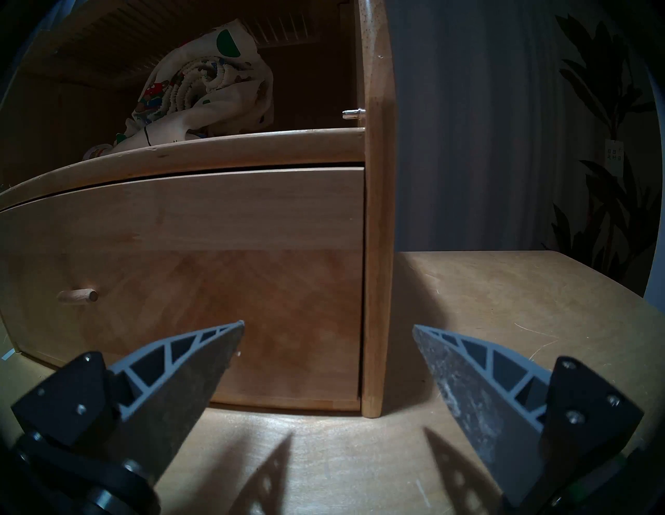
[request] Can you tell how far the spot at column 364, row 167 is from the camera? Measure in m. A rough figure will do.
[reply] It's 0.11 m away.
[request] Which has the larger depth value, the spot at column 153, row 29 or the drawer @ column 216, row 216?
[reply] The spot at column 153, row 29 sits farther back.
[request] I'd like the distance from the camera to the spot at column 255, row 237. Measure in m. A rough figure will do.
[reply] Close to 0.12 m.
